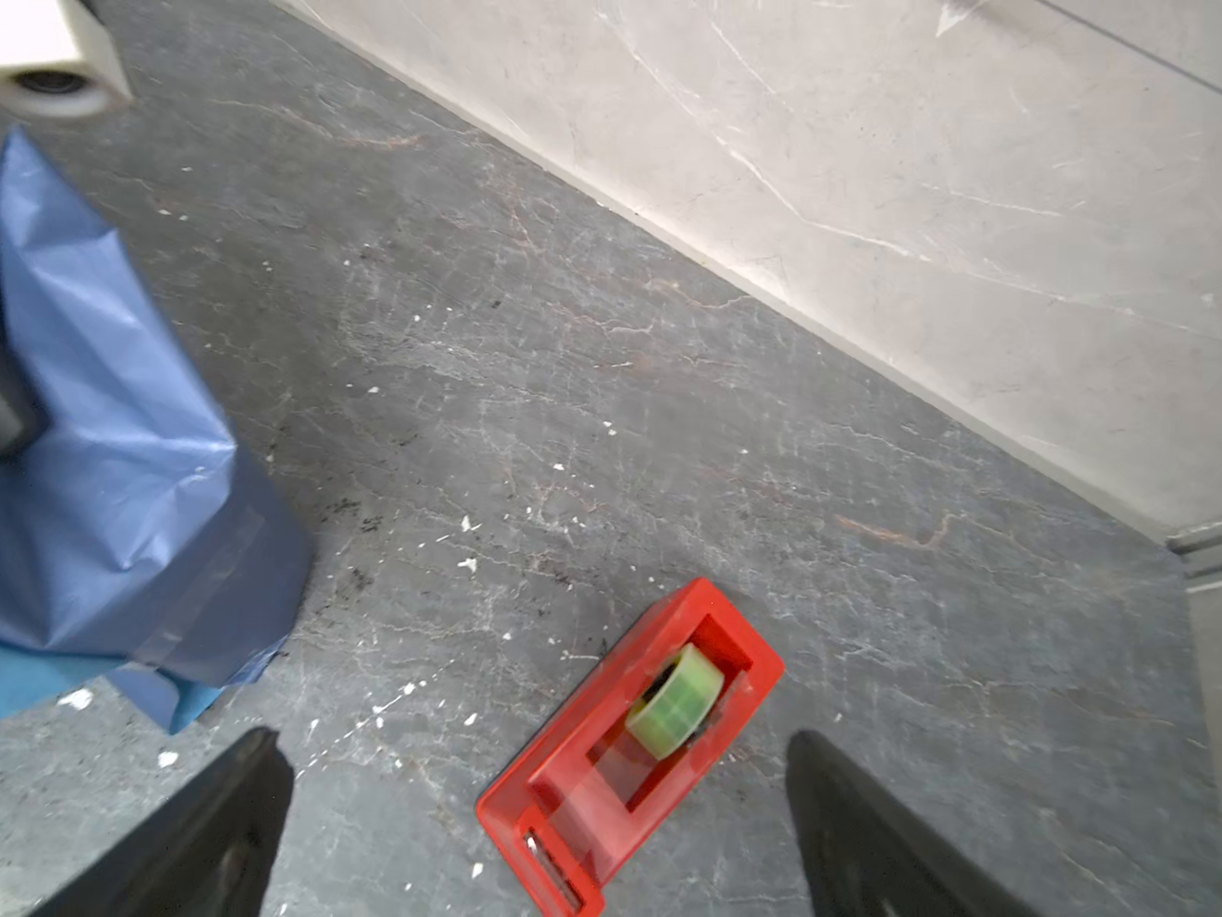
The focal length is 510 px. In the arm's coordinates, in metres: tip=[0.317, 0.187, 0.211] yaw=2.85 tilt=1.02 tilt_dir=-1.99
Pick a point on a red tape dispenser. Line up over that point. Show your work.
Red tape dispenser: pixel (628, 745)
Going straight down, the gripper lands at: (460, 775)
Gap right in the picture: about 0.071 m
Gap up in the picture: about 0.011 m
Picture right, in the arm's axes = (cos(yaw), sin(yaw)) = (cos(2.85), sin(2.85)) = (-0.958, 0.287)
Picture up, in the arm's axes = (-sin(yaw), cos(yaw)) = (-0.287, -0.958)
Move = gap right * picture right + gap up * picture up = 0.071 * (-0.958, 0.287) + 0.011 * (-0.287, -0.958) = (-0.071, 0.010) m
New position = tip + move = (0.317, 0.187) + (-0.071, 0.010) = (0.246, 0.197) m
Distance to move = sqrt((-0.071)^2 + 0.010^2) = 0.072 m
Already lined up (within 0.02 m)? 0.072 >= 0.02, so no
